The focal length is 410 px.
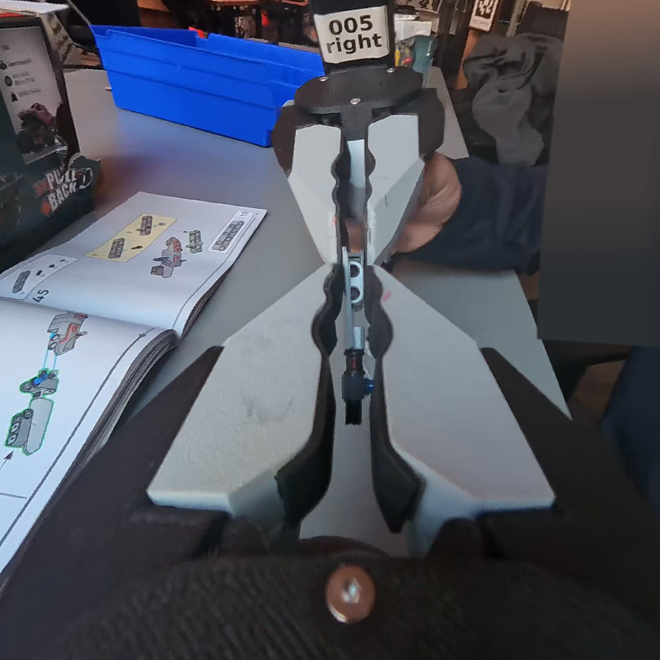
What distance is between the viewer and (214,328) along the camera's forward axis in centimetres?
26.9

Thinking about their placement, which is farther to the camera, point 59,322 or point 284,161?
point 59,322

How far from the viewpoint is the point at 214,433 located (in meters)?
0.077

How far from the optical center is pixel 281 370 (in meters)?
0.089

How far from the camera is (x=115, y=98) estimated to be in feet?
2.020

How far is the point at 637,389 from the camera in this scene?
27.9 centimetres

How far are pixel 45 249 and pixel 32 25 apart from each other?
0.149 meters

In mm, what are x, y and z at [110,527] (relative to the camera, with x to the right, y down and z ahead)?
(-32, 28, 64)

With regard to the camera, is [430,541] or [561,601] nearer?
[561,601]

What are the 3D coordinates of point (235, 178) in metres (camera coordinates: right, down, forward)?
(-0.104, -0.172, 0.463)

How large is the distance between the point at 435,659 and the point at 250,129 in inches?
23.57

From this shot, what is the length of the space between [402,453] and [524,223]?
32.7cm

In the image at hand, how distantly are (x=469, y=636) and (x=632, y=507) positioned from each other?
0.113ft

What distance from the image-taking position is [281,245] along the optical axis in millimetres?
359

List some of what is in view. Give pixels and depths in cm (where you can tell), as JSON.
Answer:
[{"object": "blue bin", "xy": [193, 85], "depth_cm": 54.3}, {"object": "slim grey lego assembly", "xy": [354, 282]}]

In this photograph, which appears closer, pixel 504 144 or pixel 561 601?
pixel 561 601

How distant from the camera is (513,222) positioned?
0.337 m

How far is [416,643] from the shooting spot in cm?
4.7
